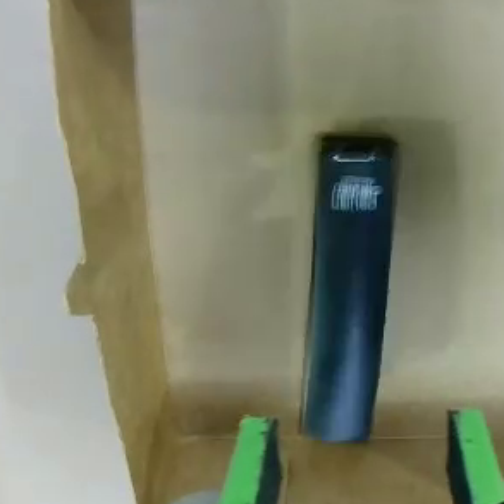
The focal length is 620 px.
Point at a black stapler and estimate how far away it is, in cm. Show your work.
Location: (351, 288)
Endpoints: (311, 286), (388, 291)
Apparent size = √((388 - 311)² + (291 - 286)²) = 77 px
Real size ≈ 3.0 cm
Distance = focal length · real size / apparent size = 620 · 3.0 / 77 = 24.2 cm
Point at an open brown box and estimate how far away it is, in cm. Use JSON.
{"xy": [104, 245], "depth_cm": 21.0}
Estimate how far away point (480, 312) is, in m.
0.29
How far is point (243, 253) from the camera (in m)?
0.28
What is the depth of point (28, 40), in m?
0.23
